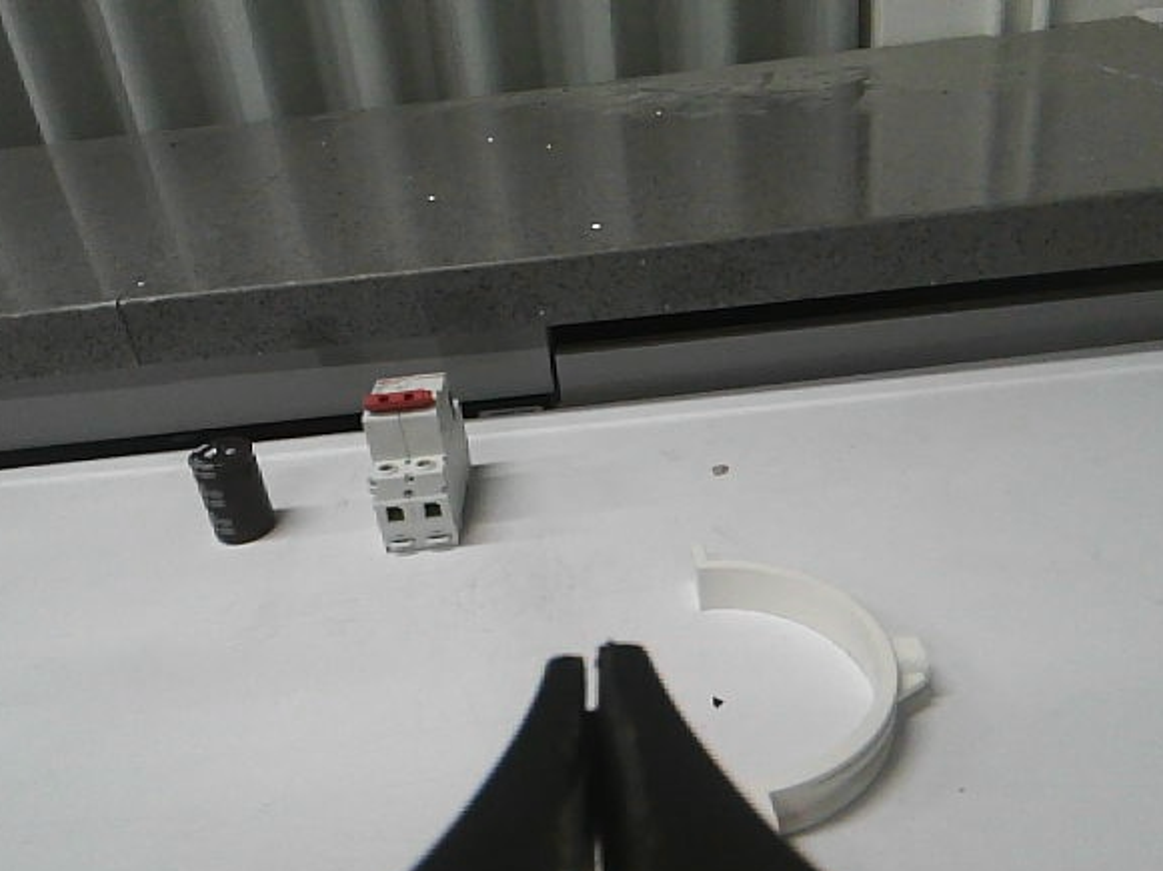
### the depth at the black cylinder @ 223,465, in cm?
47cm

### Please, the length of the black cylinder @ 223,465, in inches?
2in

